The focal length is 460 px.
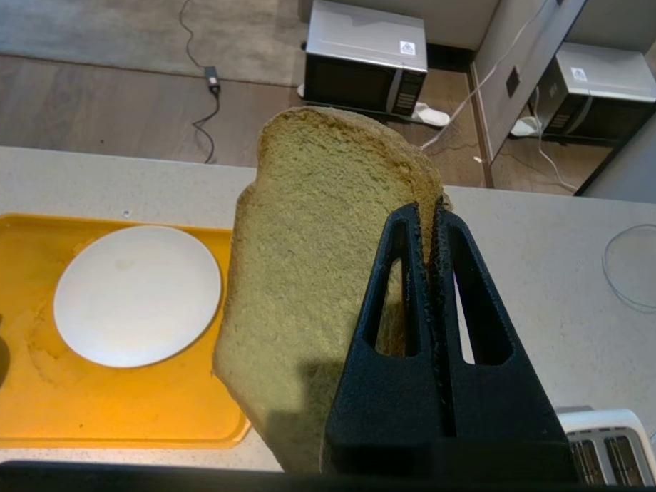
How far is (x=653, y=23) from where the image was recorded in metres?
1.937

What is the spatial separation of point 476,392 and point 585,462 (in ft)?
1.581

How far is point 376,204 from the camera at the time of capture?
13.1 centimetres

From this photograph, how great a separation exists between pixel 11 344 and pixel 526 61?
172.7 centimetres

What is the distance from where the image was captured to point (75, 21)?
207.8cm

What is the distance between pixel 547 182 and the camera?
1965mm

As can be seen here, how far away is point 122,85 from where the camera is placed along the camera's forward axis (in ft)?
6.360

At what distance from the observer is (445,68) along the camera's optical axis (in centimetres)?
227.3

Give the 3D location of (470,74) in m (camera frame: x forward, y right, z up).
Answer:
(2.198, 0.711, 0.848)

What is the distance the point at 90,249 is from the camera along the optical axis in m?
0.661

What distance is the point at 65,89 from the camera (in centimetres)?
189.7

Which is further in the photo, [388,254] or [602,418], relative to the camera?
[602,418]

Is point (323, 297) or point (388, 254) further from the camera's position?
point (323, 297)

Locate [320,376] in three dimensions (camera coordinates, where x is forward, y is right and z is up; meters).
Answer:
(0.157, -0.002, -0.044)

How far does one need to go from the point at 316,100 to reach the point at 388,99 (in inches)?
12.15

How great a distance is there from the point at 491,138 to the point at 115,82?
157.1cm

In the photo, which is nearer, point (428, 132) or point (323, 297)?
point (323, 297)

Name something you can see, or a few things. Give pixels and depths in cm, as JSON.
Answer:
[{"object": "white toaster", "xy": [609, 446], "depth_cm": 45.1}, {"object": "brown crust", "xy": [320, 272], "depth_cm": 15.2}]
